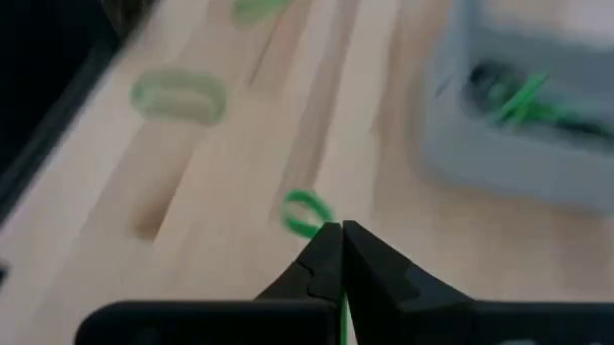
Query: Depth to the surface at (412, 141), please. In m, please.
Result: 0.271 m
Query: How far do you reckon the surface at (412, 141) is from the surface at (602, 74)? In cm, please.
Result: 18.4 cm
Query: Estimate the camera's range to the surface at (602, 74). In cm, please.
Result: 28.6 cm
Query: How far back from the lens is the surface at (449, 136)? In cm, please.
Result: 22.4 cm
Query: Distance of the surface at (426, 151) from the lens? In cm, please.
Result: 26.1 cm
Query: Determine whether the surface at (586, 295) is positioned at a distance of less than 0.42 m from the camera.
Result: yep
